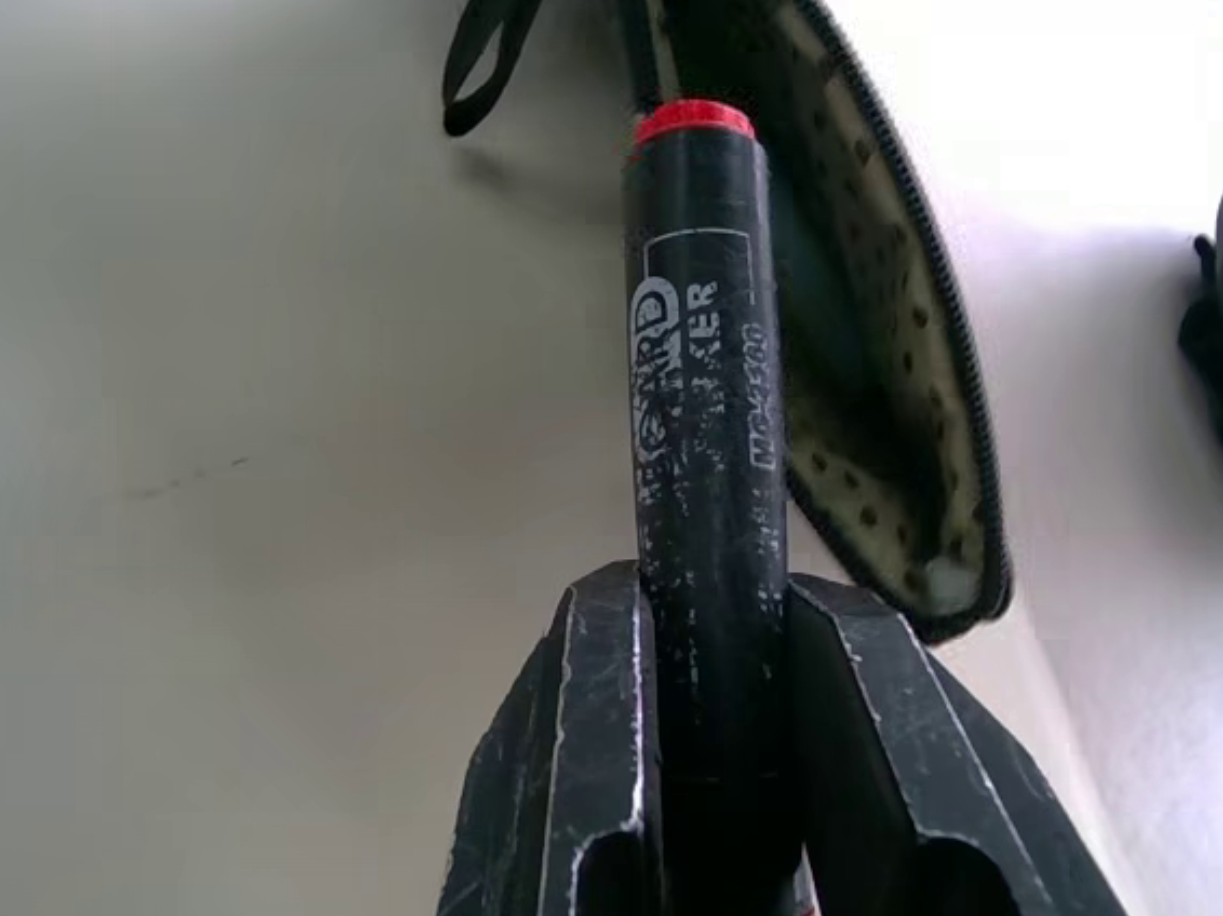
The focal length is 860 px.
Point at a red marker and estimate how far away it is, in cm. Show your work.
Position in the image: (705, 480)
Endpoints: (640, 561), (784, 554)
Span in the image = √((784 - 640)² + (561 - 554)²) = 144 px
Physical span ≈ 1.5 cm
Distance = focal length · physical span / span in the image = 860 · 1.5 / 144 = 9.0 cm
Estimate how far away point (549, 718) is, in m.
0.07
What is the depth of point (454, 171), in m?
0.20
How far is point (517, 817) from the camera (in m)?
0.06
